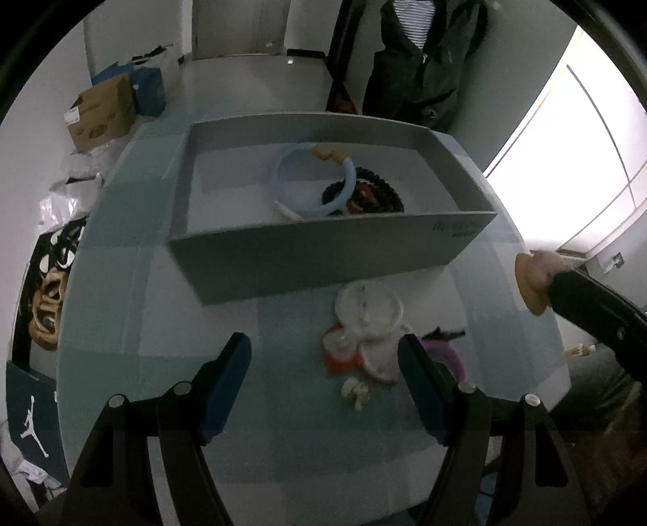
- Estimate depth: point (299,97). In m, please.
- 1.119 metres
- At which pixel can you see a small pale charm, and how far away, in m?
- (355,391), 0.118 metres
- Give a pixel on a teal checked cloth, and its distance along the optical axis in m.
- (134,332), 0.113 metres
- Point to any box.
- (324,259)
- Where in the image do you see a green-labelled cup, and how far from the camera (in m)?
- I can't see the green-labelled cup here.
- Is point (170,231) at less than 0.2 metres from the camera? Reply YES or NO.
- YES
